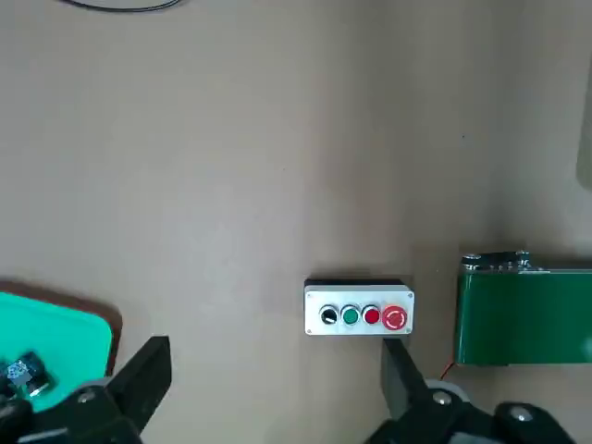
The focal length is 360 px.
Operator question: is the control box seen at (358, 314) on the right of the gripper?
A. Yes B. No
A.
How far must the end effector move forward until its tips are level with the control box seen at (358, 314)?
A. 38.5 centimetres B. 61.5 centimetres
A.
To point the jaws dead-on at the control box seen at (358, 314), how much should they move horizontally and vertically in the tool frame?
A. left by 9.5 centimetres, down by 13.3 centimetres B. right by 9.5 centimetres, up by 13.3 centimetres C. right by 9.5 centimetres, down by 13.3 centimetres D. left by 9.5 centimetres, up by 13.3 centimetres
C.
